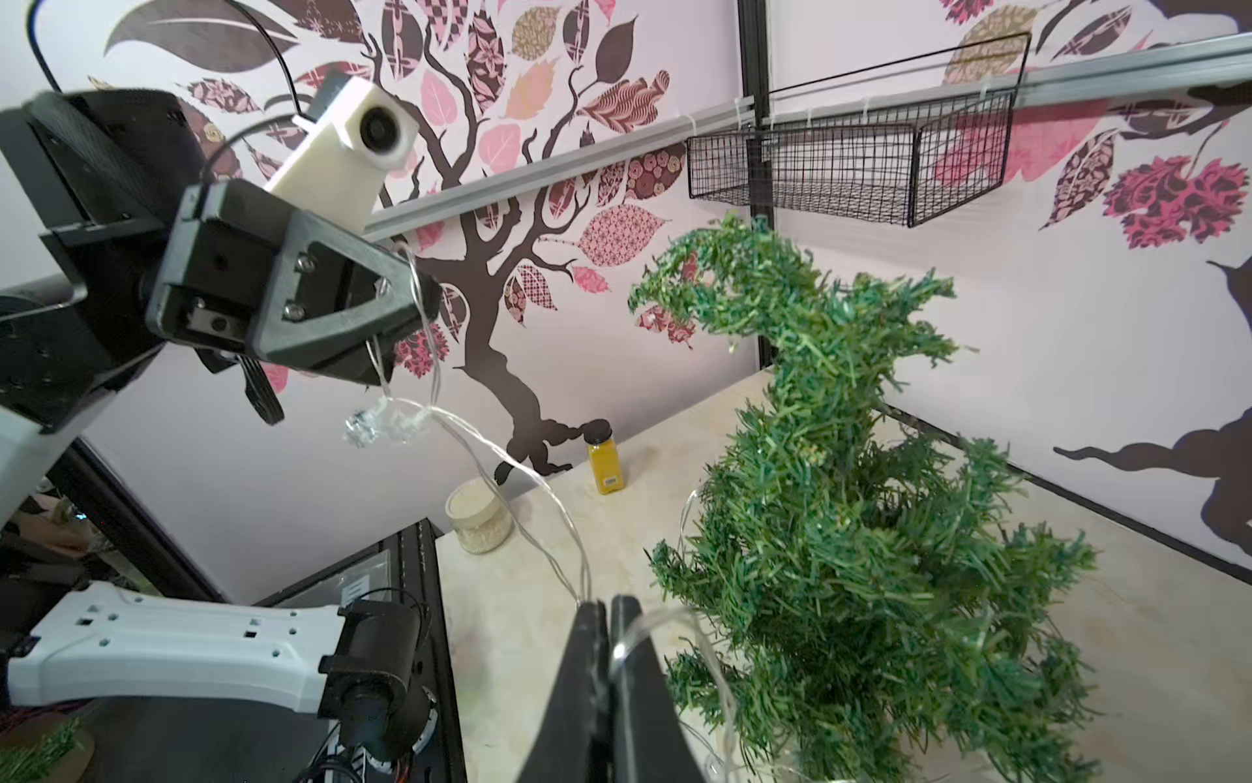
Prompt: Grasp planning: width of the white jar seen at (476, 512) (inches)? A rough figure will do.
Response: My estimate is 3 inches.

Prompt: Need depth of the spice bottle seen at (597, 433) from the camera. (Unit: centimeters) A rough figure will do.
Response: 66 centimeters or so.

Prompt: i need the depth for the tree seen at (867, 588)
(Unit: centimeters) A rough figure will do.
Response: Estimated at 19 centimeters.

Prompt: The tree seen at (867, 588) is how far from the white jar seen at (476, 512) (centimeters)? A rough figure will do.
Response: That's roughly 53 centimeters.

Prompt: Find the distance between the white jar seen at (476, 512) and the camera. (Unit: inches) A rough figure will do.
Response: 24 inches from the camera.

